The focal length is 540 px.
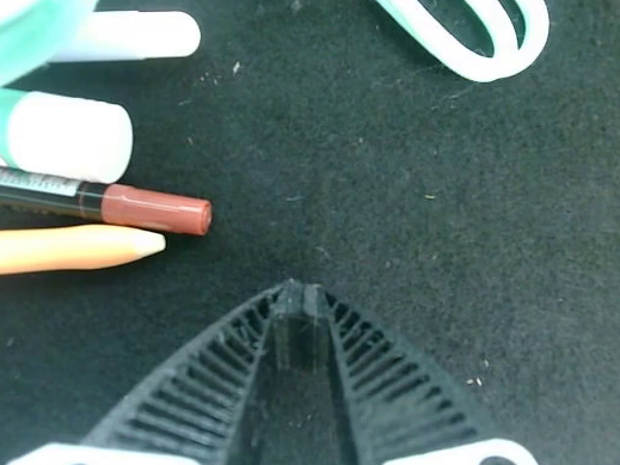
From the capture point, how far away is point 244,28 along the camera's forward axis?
0.528ft

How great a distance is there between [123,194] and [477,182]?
9.7cm

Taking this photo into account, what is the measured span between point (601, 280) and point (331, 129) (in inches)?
3.43

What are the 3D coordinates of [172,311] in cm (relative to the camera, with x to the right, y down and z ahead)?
(-3.7, 2.2, 15.0)

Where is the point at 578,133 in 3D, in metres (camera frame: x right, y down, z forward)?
(0.078, -0.029, 0.153)

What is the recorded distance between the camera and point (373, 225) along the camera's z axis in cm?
15.2

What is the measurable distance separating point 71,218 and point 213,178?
4.0cm

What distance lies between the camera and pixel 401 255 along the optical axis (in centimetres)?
15.0

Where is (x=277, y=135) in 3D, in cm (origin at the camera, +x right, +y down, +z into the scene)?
(-0.9, -2.8, 15.6)

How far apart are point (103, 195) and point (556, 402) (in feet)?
0.433

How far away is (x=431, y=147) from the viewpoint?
0.505ft

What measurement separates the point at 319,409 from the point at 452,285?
0.049 metres

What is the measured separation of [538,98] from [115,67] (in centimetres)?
12.4

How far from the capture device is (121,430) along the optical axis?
0.088 meters

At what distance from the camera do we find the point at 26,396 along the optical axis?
0.488 ft

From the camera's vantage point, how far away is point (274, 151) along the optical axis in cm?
15.6

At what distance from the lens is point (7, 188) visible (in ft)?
0.472

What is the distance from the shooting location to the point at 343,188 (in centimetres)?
15.3
